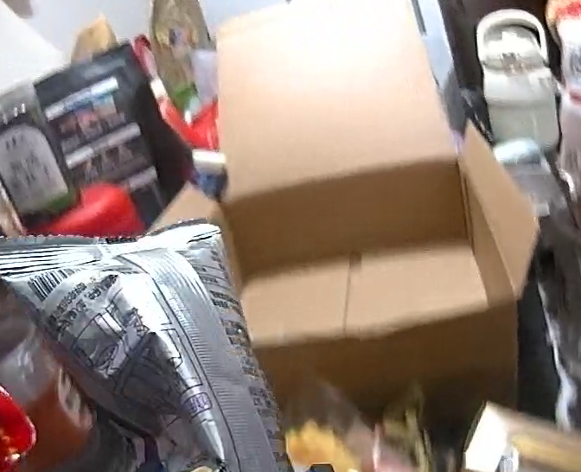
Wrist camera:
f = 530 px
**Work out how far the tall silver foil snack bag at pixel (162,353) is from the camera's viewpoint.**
About 10.2 centimeters.

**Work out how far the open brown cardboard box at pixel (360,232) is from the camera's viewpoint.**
About 51.7 centimeters.

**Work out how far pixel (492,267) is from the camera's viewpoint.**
About 35.9 centimeters.

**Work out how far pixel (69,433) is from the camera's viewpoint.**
About 34.4 centimeters.

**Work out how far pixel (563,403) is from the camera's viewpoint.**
About 29.6 centimeters.

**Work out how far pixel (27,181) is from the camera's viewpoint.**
About 38.7 centimeters.

